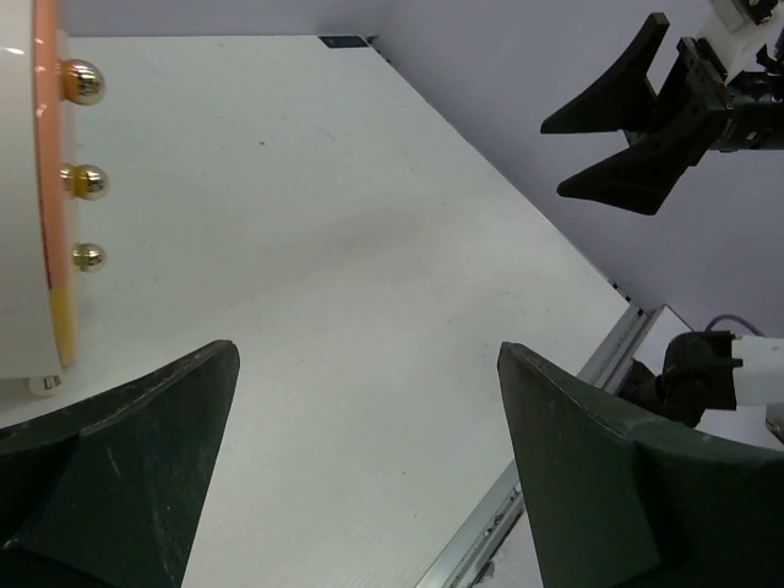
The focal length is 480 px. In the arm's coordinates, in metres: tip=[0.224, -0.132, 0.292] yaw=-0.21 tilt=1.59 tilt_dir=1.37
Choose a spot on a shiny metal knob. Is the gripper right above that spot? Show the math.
Shiny metal knob: at (82, 80)
Going straight down, the gripper lands at: (214, 548)
Gap right in the picture ≈ -0.143 m
Gap up in the picture ≈ 0.162 m
Picture right, in the arm's axes = (cos(yaw), sin(yaw)) = (cos(-0.21), sin(-0.21)) = (0.978, -0.208)
Picture up, in the arm's axes = (-sin(yaw), cos(yaw)) = (0.208, 0.978)
Move = gap right × picture right + gap up × picture up = -0.143 × (0.978, -0.208) + 0.162 × (0.208, 0.978) = (-0.106, 0.188) m
New position = tip + move = (0.224, -0.132) + (-0.106, 0.188) = (0.118, 0.056) m
Length of the move = √((-0.106)² + 0.188²) = 0.216 m
Lined up (within 0.02 m)? 0.216 ≥ 0.02, so no
